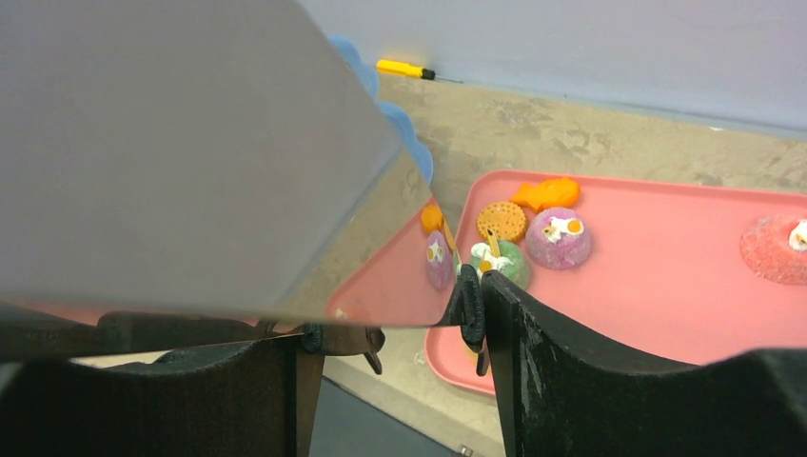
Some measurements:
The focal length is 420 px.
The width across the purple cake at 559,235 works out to 5.2 centimetres.
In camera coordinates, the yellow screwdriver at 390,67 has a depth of 60.0 centimetres.
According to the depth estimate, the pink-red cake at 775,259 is 30.8 centimetres from the camera.
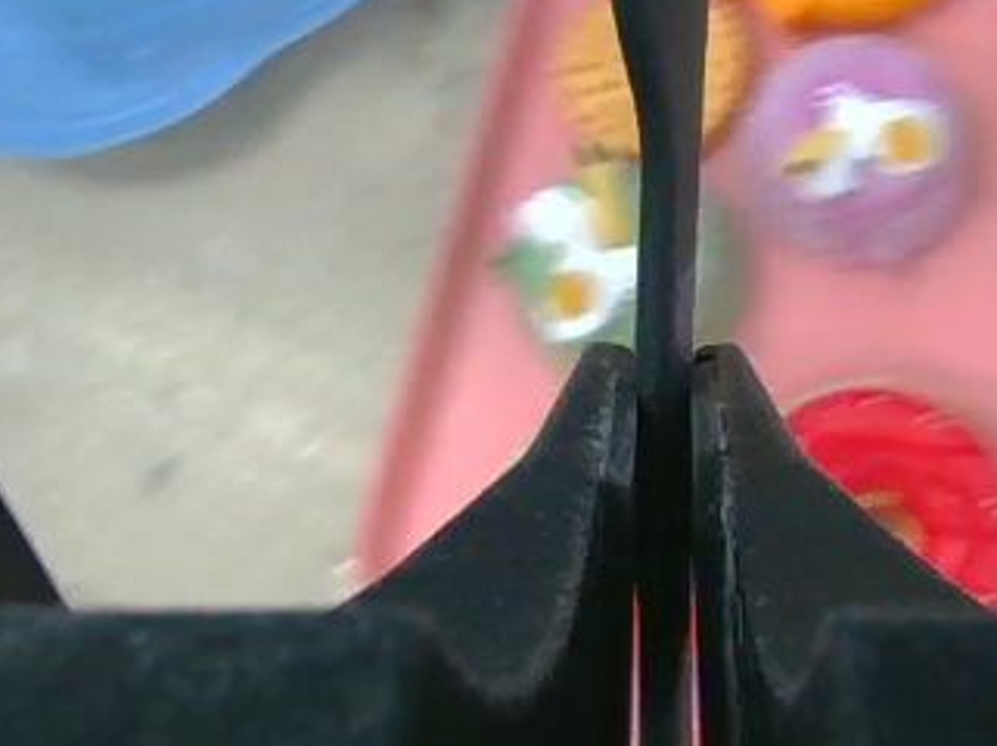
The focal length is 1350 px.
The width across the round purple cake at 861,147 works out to 5.3 centimetres.
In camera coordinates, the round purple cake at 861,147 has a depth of 30.1 centimetres.
